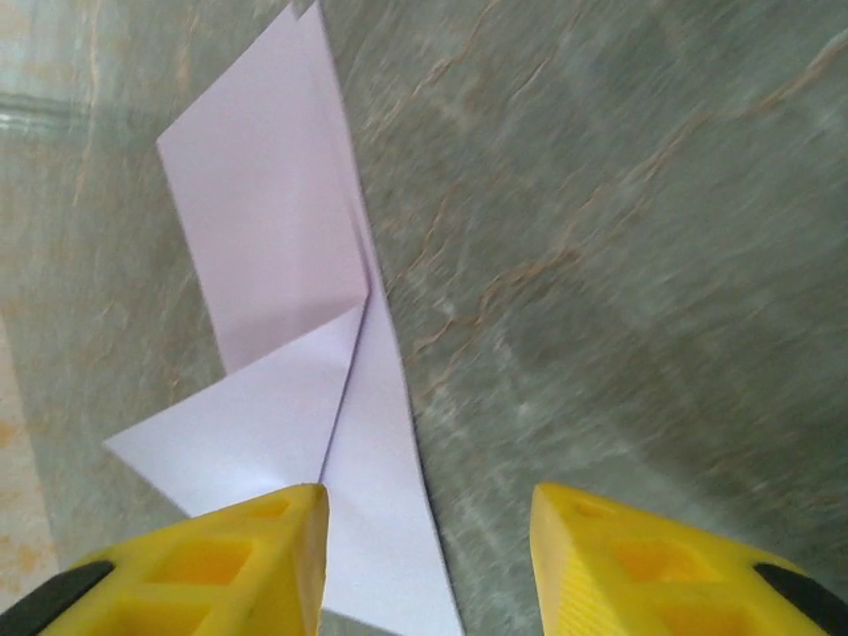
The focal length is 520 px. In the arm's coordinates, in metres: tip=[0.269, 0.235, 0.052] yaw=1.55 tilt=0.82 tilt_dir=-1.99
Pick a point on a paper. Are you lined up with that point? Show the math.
Paper: pixel (308, 407)
Spot straight below the gripper: (543, 446)
Error right in the image ≈ -0.084 m
Error up in the image ≈ -0.009 m, ignoring height (the point only appears above the landing spot because of the viewpoint)
Image right, in the arm's axes = (cos(yaw), sin(yaw)) = (cos(1.55), sin(1.55)) = (0.021, 1.000)
Image up, in the arm's axes = (-sin(yaw), cos(yaw)) = (-1.000, 0.021)
Move = error right * image right + error up * image up = -0.084 * (0.021, 1.000) + (-0.009) * (-1.000, 0.021) = (0.007, -0.084) m
Target = tip + move = (0.269, 0.235) + (0.007, -0.084) = (0.276, 0.151) m
Distance to move = sqrt(0.007^2 + (-0.084)^2) = 0.084 m
Lined up (within 0.02 m)? 0.084 >= 0.02, so no
